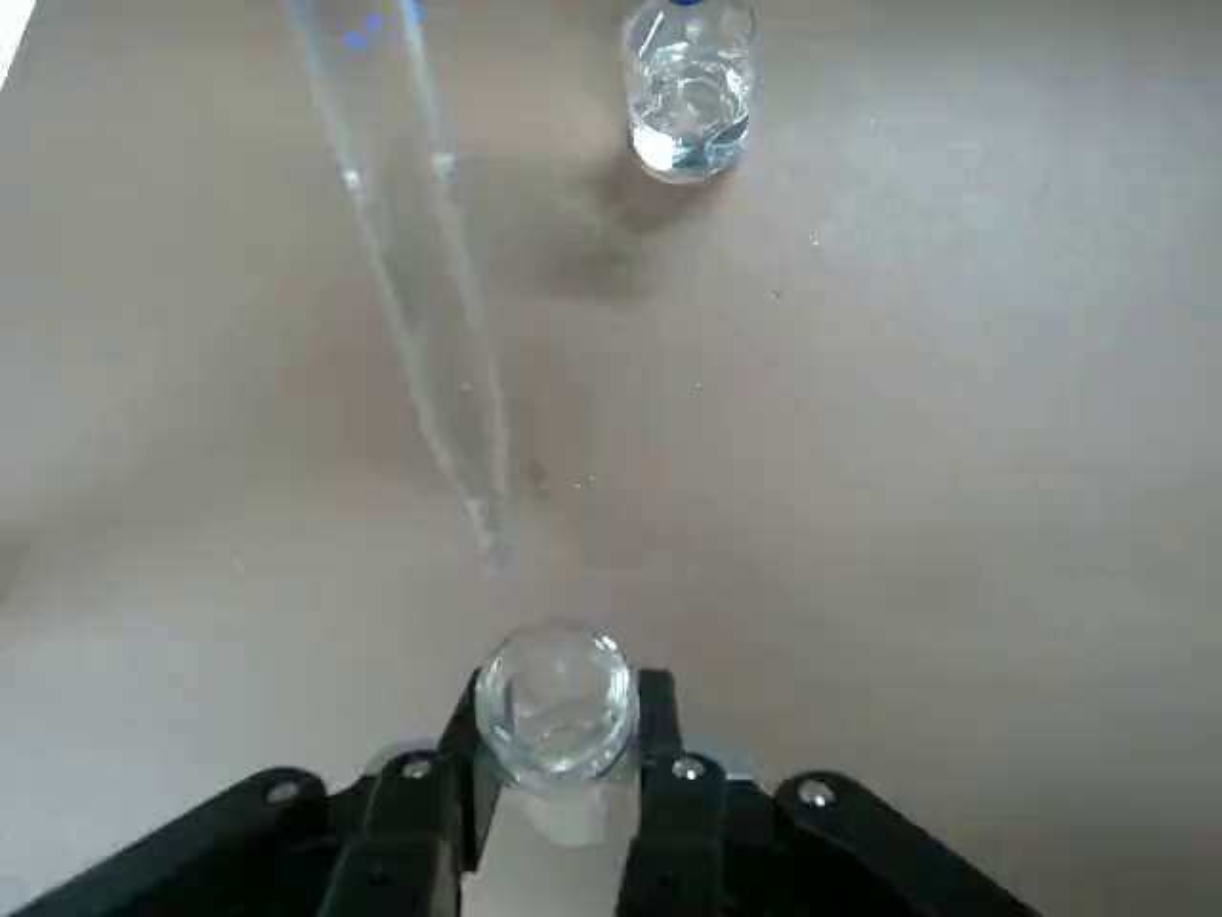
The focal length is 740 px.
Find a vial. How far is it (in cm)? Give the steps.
Pixel: (556, 705)
Endpoints: (546, 624), (567, 787)
Apparent size = √((567 − 546)² + (787 − 624)²) = 164 px
Actual size ≈ 2.8 cm
Depth = focal length × actual size ÷ apparent size = 740 × 2.8 ÷ 164 = 12.6 cm
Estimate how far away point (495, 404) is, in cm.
33.6
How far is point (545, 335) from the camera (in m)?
0.342
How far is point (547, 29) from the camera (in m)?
0.383
